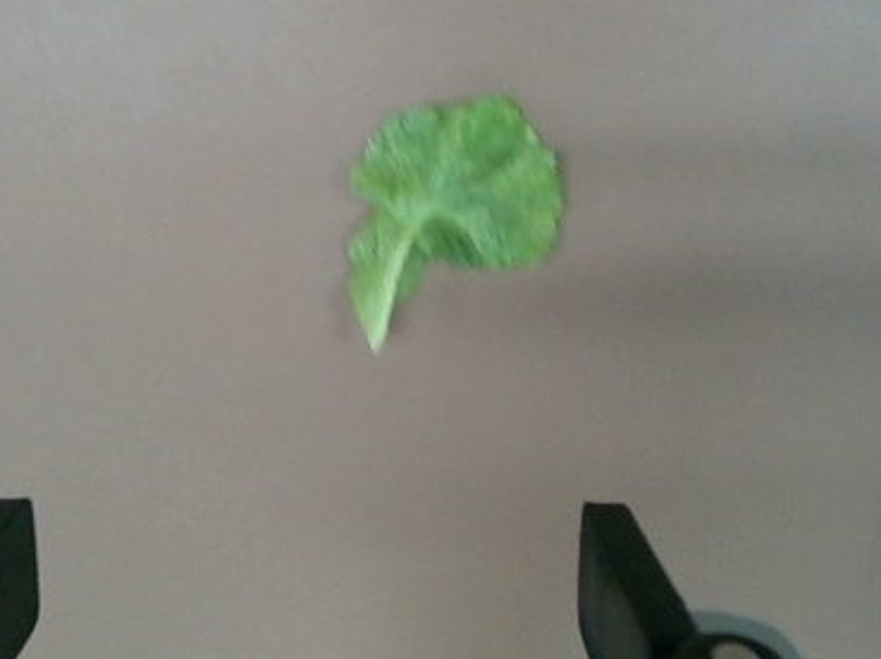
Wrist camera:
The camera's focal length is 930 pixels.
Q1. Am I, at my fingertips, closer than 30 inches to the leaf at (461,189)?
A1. Yes

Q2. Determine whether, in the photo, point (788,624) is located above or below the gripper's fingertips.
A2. Below

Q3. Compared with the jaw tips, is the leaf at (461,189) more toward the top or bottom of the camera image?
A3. Top

